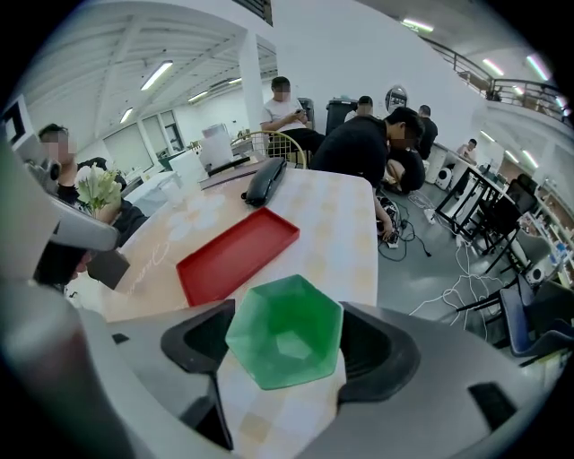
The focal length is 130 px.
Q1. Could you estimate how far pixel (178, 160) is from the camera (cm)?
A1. 275.0 centimeters

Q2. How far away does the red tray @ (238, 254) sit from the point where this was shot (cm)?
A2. 21.2 centimeters

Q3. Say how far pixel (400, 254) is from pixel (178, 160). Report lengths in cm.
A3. 473.4 centimeters

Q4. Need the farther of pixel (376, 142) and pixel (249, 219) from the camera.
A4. pixel (376, 142)

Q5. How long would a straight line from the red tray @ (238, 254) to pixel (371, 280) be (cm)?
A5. 20.4 centimeters

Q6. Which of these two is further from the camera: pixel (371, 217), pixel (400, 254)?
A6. pixel (400, 254)

